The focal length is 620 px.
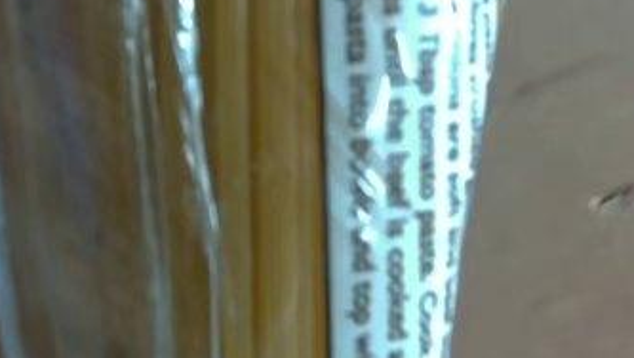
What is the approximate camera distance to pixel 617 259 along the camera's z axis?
0.206 m

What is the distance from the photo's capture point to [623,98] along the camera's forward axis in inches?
7.13

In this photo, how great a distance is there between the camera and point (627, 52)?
17.5 centimetres

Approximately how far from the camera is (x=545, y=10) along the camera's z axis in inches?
6.70

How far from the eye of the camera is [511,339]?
22.2 cm

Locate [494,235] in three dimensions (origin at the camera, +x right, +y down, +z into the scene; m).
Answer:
(0.057, 0.018, 0.203)

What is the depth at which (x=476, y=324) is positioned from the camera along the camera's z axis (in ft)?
0.722

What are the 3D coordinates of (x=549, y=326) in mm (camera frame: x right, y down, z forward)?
(79, 50, 219)

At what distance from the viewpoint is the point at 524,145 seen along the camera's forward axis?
0.189 m

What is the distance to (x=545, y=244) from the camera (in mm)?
205

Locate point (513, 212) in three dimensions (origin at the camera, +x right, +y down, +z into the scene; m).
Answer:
(0.062, 0.010, 0.200)

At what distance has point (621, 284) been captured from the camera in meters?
0.210
